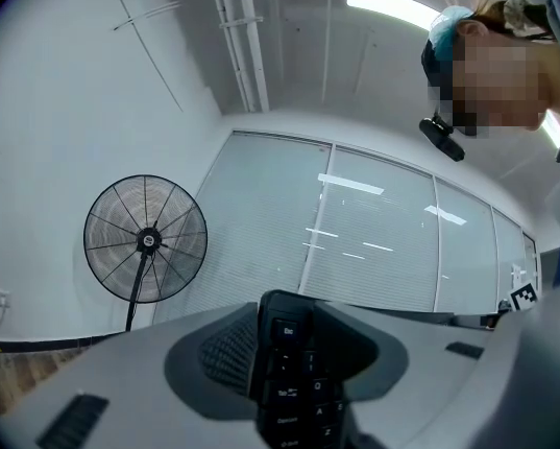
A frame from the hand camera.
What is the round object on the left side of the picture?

A black standing fan.

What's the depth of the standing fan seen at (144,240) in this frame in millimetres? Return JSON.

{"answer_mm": 774}

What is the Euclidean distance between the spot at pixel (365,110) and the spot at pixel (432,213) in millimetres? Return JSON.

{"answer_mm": 1317}

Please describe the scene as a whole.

The scene is an indoor room with white walls, a white ceiling with lights, and a row of large glass panels along the far side. A black keyboard lies between two dark gripper fingers in the foreground, and a black fan stands to the left. A person whose face is pixelated leans in from the upper right.

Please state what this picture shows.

The picture shows a low, wide-angle view of a black keyboard between two dark gripper fingers in a white room with large windows, a standing fan and a partly visible person.

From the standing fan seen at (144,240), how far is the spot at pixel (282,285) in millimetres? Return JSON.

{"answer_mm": 896}

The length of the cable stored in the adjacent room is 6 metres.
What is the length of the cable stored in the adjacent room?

6 metres.

